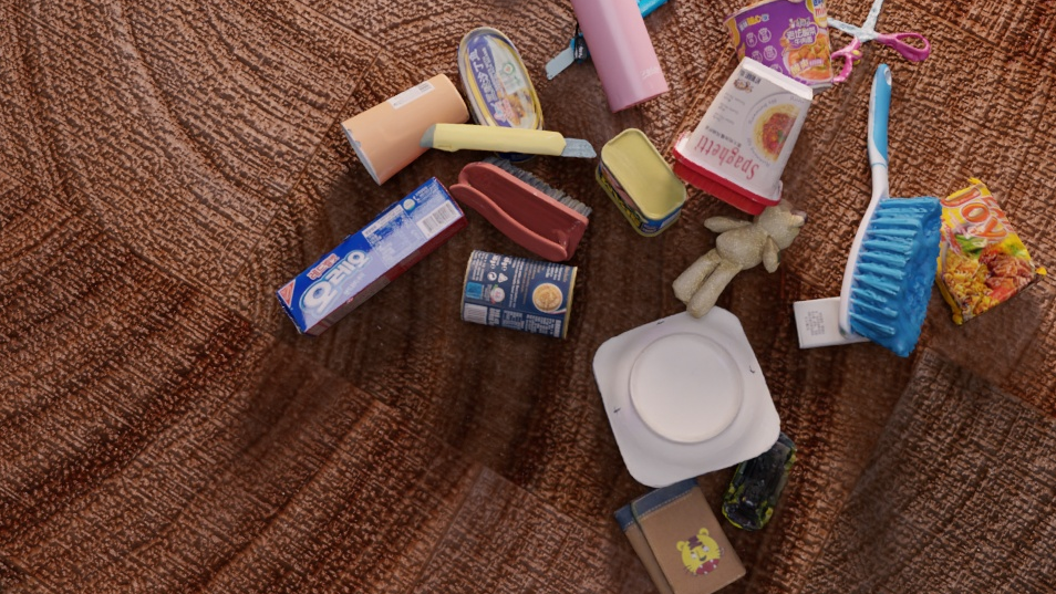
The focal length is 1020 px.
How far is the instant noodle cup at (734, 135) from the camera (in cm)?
101.0
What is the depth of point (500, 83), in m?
1.076
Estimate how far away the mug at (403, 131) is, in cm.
108.8
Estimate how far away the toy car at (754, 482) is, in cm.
101.5
